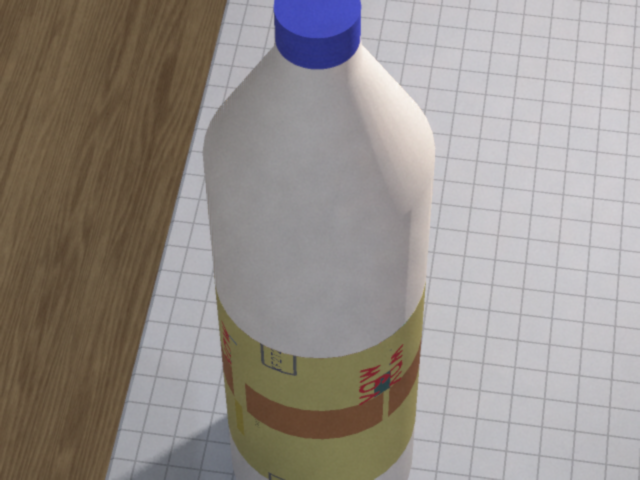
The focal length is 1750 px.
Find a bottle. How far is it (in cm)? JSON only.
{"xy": [320, 253], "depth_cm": 63.9}
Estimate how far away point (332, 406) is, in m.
0.728
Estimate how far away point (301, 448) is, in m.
0.758
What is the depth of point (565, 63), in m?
0.995
